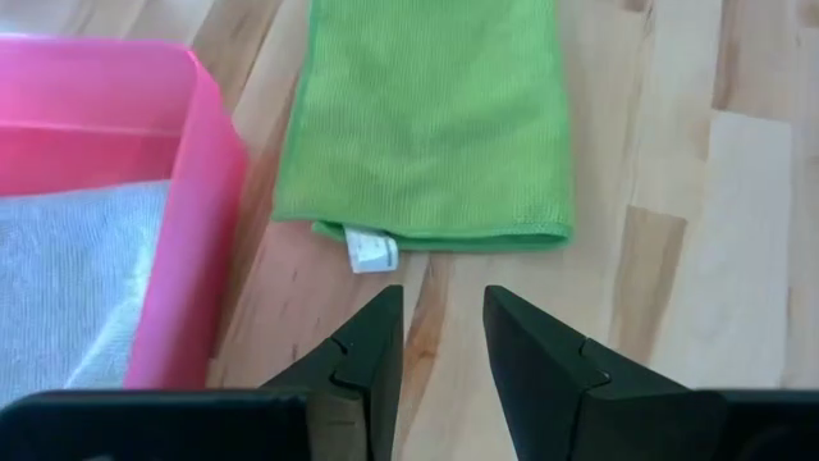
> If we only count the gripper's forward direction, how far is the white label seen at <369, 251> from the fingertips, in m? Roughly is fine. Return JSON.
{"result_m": 0.09}
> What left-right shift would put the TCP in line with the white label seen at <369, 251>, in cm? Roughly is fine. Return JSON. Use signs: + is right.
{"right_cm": -3}
